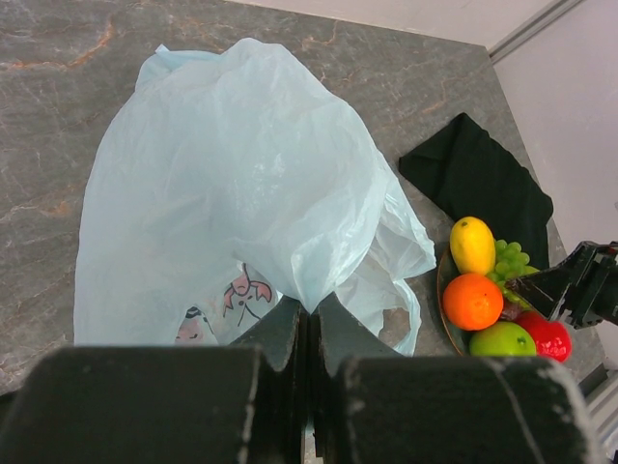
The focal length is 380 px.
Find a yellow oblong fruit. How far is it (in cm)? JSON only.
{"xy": [473, 248], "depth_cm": 50.9}
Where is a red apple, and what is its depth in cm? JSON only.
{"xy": [550, 335], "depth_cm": 51.4}
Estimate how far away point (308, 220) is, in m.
0.128
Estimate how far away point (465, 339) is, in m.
0.530
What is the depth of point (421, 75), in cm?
67.9
